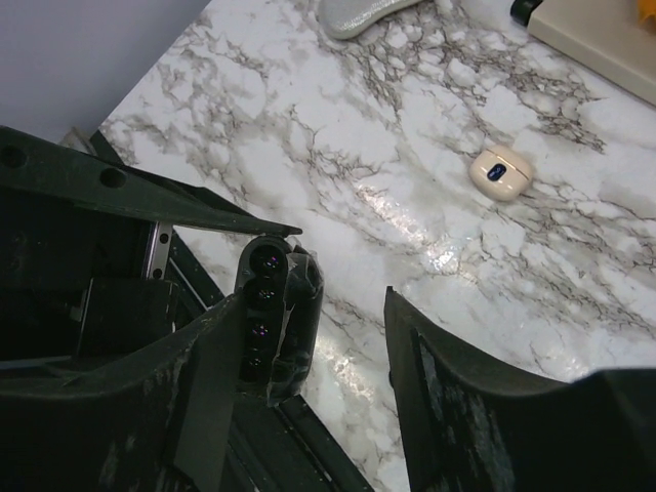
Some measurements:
Based on this photo, what's the distance between the surface at (96, 19) and the surface at (206, 191)? (Unit: cm)
49.4 cm.
How far from the surface at (485, 55) is the surface at (524, 47)? (Unit: cm)
3.9 cm.
Distance of the surface at (627, 186) from the lens? (Unit: cm)
36.1 cm.
The surface at (563, 349) is how far from the camera? (Unit: cm)
35.0 cm.
Tell me how far into the scene the surface at (485, 55) sits, measured from the camera. (Unit: cm)
43.4 cm.
Find the distance between the surface at (164, 83) and the surface at (563, 349). (Unit: cm)
60.4 cm.
Depth of the surface at (96, 19) from the viewer? (Unit: cm)
54.5 cm.
